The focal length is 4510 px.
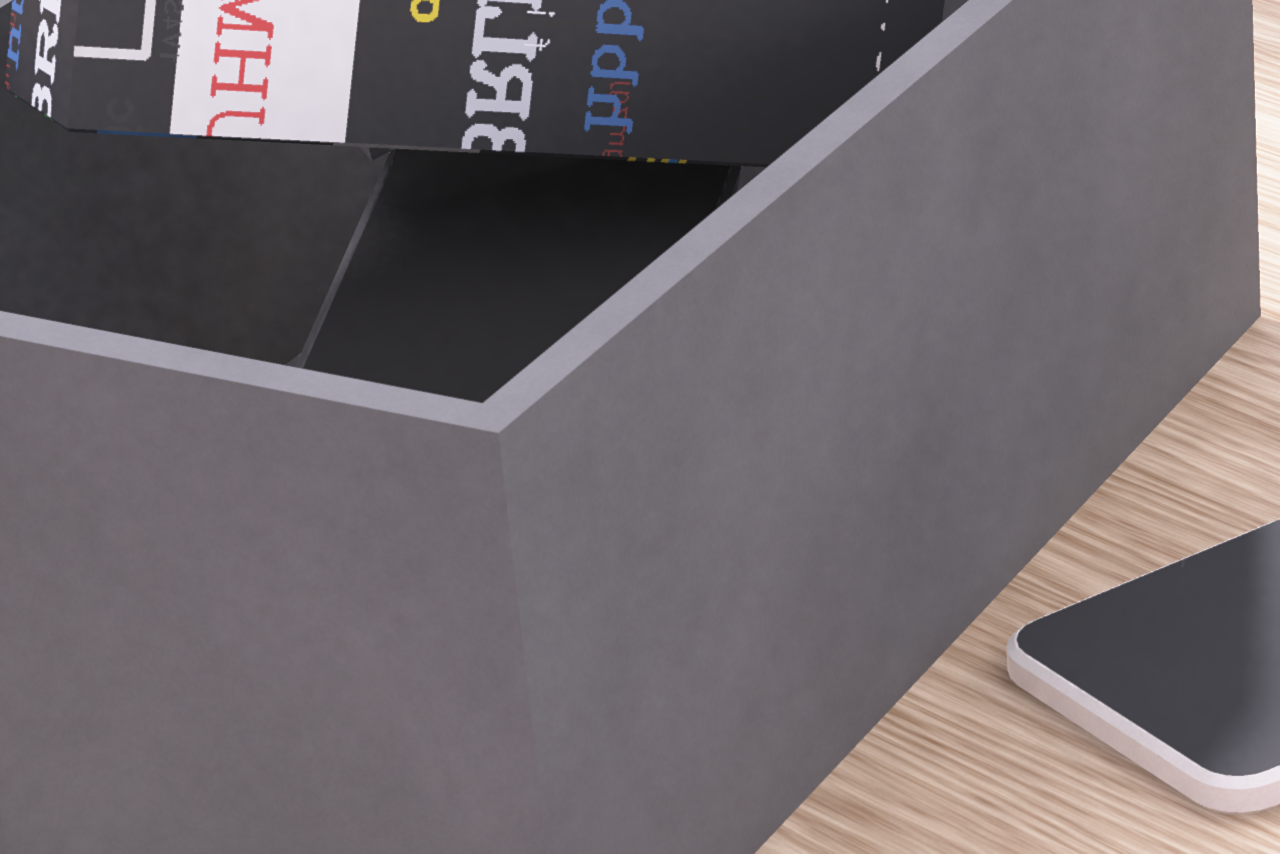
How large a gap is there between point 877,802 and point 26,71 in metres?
0.213

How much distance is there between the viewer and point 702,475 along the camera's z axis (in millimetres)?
782

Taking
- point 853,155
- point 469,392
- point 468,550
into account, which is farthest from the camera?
point 469,392

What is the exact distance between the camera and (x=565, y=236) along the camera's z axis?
35.68 inches

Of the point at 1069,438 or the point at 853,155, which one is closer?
the point at 853,155

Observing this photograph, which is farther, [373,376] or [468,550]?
[373,376]

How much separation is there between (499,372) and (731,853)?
115mm

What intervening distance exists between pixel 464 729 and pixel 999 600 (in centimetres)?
17.7

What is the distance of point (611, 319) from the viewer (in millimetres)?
752

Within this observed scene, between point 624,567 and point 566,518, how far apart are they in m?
0.024

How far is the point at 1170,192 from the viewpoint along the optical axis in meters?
0.942

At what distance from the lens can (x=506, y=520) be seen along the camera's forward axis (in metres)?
0.727

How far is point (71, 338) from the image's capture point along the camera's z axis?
30.06 inches

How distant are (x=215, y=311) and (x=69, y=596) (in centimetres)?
20.5

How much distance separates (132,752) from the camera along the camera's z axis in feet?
2.614

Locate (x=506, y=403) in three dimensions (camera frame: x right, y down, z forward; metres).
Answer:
(-0.022, -0.004, 0.728)

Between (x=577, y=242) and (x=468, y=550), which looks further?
(x=577, y=242)

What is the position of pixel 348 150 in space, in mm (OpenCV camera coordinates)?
(-66, -63, 1020)

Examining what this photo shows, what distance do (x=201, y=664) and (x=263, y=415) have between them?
56 mm

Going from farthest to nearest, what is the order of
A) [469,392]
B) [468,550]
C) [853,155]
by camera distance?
[469,392] → [853,155] → [468,550]

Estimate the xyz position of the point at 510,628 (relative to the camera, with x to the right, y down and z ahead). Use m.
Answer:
(-0.021, 0.033, 0.737)

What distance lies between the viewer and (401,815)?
0.769m

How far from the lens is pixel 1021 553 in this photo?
0.906 m
